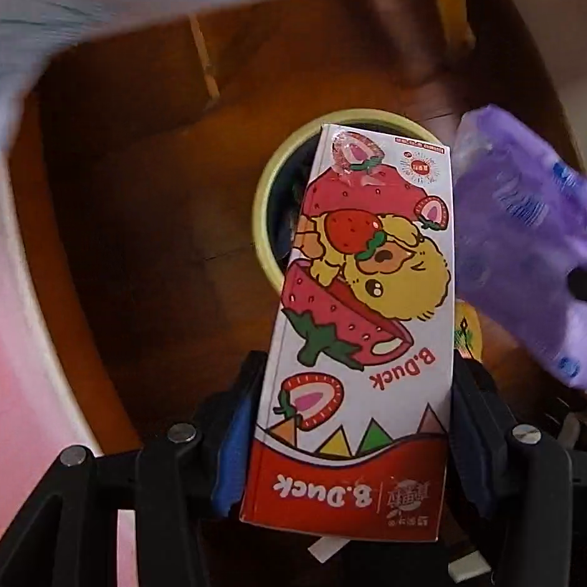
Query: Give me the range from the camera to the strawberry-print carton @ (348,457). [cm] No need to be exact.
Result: 8 centimetres.
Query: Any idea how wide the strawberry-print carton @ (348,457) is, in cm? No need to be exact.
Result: 5 centimetres.
